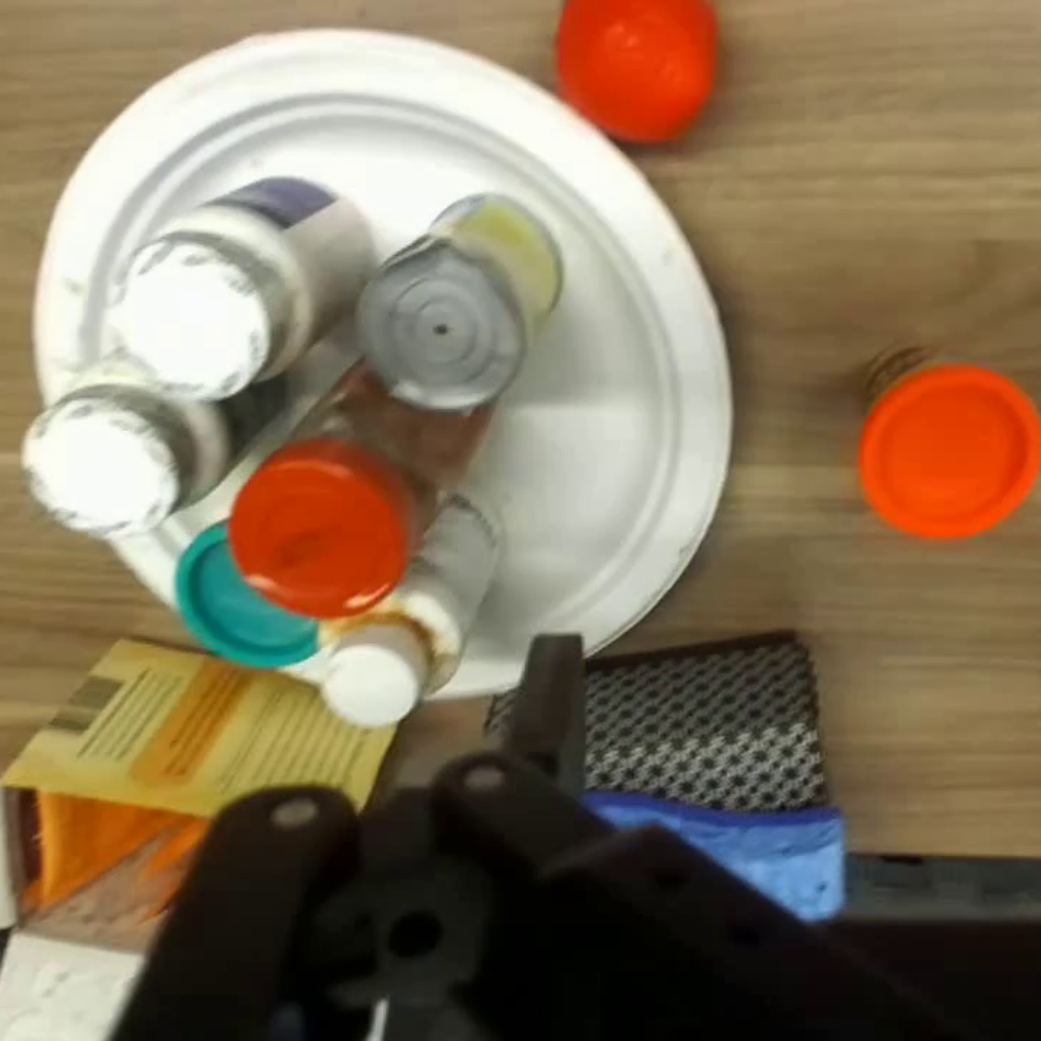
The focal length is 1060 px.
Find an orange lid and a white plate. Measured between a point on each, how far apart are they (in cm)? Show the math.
Orange lid: at (953, 453), depth ≈ 30.2 cm
White plate: at (623, 434), depth ≈ 35.5 cm
Offset in the image plane ≈ 9.7 cm
Depth offset = 35.5 - 30.2 = 5.3 cm
Total distance = √(offset in the image plane² + depth offset²) = √(9.7² + 5.3²) = 11.1 cm
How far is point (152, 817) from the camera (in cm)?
39.2
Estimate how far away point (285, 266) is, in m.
0.27
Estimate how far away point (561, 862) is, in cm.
9.5
